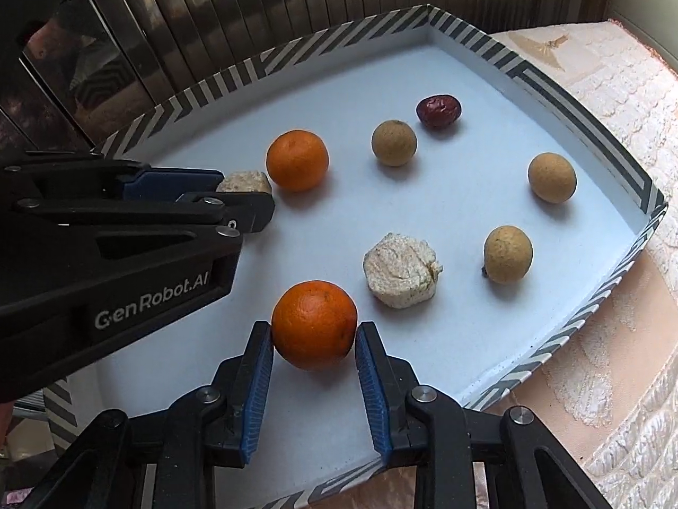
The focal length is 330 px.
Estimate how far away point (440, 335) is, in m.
0.13
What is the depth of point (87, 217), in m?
0.07
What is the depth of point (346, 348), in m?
0.11
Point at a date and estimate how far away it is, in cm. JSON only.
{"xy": [437, 111], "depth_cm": 16.4}
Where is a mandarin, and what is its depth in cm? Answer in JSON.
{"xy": [313, 321], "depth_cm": 10.9}
